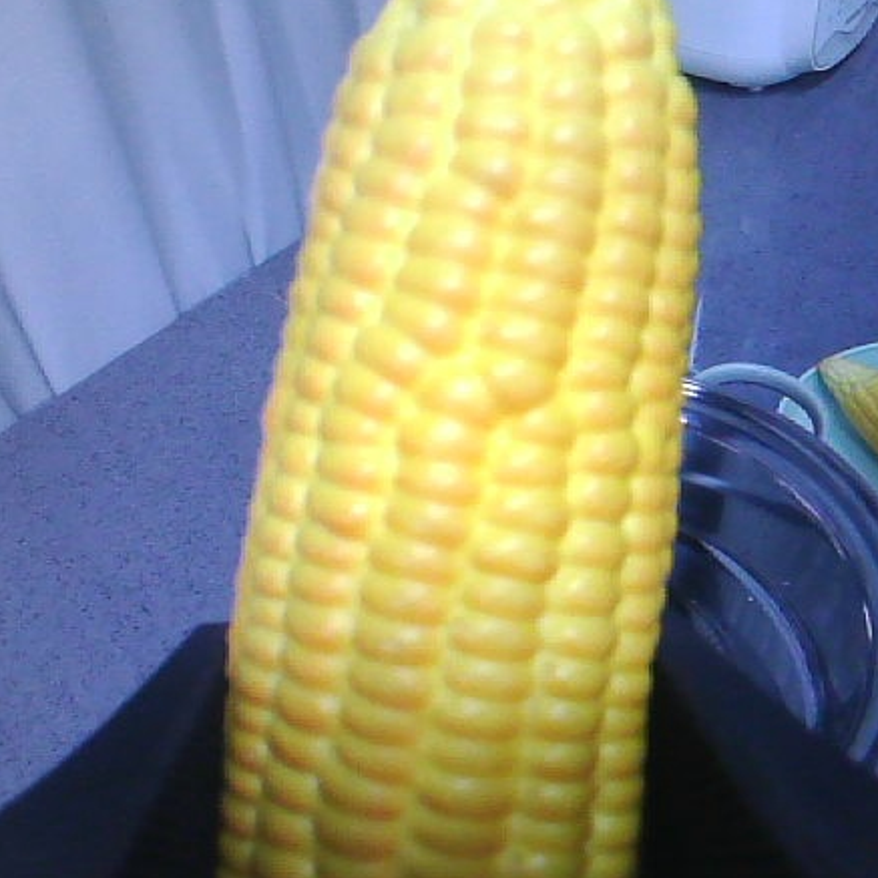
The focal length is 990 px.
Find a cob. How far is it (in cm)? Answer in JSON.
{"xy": [479, 352], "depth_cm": 9.1}
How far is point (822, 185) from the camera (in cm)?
77.1
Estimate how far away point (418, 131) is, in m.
0.093
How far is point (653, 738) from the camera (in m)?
0.099
